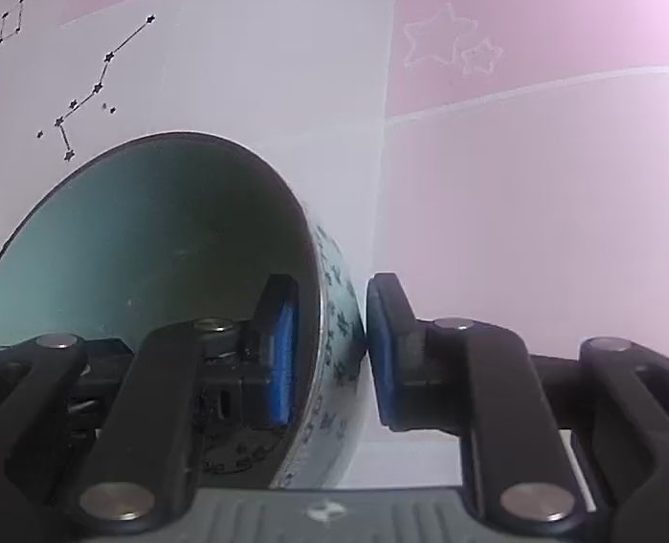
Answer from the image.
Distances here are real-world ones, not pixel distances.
point x=315, y=95 / point x=360, y=117 distance ... 2.2 centimeters.
deeper of point x=619, y=58 and point x=278, y=77 ... Point x=278, y=77.
point x=360, y=117 camera distance ... 22.1 centimeters.
distance camera to point x=359, y=254 ... 20.2 centimeters.
straight-line distance point x=457, y=3 to point x=278, y=77 ... 6.8 centimeters.
